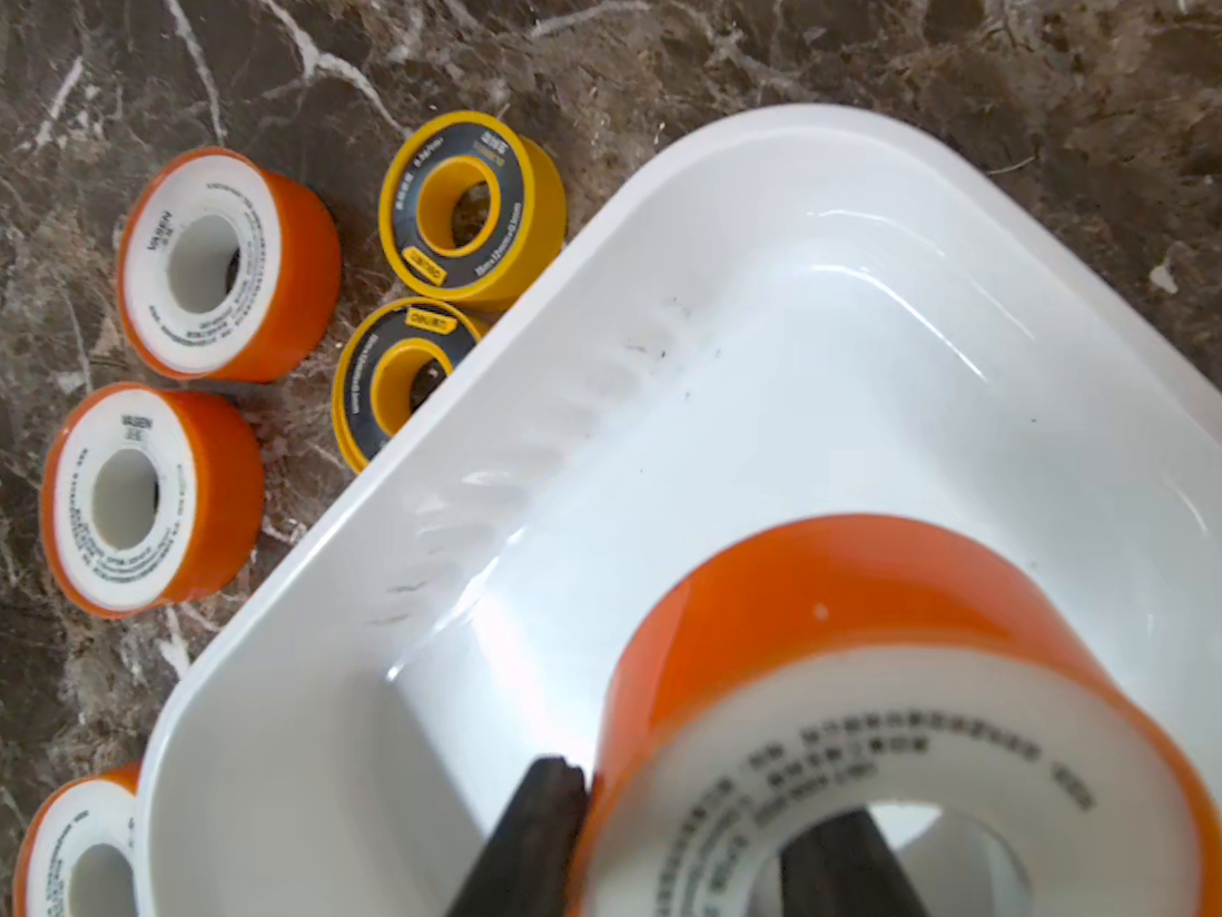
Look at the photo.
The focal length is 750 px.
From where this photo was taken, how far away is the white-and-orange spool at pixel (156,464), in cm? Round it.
25 cm
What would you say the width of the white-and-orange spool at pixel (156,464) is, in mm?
78 mm
